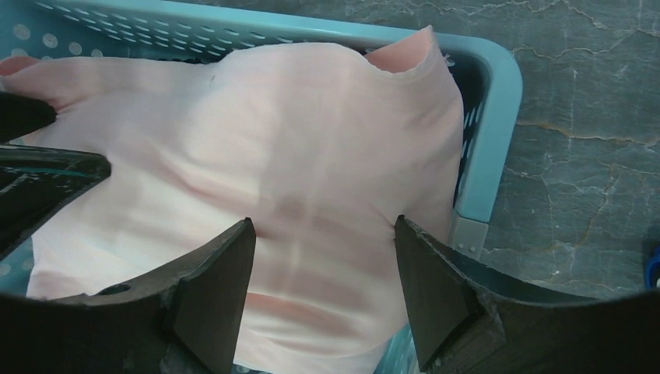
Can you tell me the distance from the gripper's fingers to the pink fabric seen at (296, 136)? About 1.6 in
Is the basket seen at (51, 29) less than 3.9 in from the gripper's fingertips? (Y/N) N
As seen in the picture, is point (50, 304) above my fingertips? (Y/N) N
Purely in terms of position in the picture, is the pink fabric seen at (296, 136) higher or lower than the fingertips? Higher
